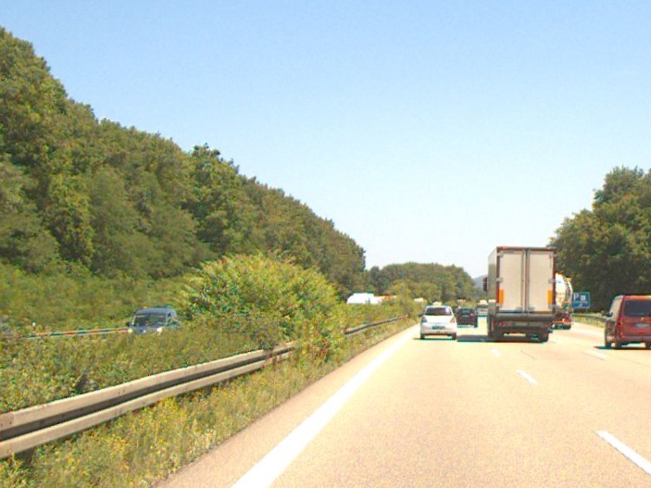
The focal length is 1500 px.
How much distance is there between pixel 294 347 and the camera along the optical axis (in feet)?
104

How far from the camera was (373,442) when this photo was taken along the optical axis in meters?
16.6

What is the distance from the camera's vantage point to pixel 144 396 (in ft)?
52.2

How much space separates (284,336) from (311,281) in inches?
196

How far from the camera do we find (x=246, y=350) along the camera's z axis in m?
24.3

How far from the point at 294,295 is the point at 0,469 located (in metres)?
23.8

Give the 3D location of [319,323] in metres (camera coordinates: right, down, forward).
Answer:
(-0.11, 1.79, 35.39)

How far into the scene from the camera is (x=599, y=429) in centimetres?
1828

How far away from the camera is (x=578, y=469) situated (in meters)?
13.8

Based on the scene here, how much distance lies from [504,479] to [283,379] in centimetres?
1445

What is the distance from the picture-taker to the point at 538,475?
43.7 feet

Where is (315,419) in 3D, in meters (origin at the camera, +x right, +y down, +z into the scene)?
(-0.13, 2.18, 19.56)

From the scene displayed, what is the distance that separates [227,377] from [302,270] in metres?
14.7

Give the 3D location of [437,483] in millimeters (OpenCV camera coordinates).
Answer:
(953, 1947, 12635)

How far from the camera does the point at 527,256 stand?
6383cm

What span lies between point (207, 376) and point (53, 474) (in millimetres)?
8288

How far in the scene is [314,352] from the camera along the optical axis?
109 feet
